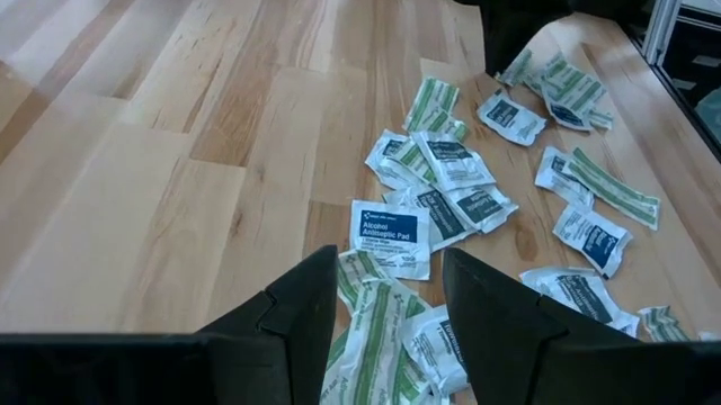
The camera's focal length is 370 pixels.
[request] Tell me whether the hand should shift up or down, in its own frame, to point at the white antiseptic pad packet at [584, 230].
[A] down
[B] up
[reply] A
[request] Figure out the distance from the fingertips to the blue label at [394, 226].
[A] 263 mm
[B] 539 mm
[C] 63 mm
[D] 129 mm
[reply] D
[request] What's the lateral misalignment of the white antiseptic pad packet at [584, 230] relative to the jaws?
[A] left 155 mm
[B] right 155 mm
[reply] B
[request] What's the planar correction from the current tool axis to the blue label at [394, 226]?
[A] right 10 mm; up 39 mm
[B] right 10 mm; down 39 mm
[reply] B
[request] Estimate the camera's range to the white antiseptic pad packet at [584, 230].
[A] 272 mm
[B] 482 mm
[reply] A
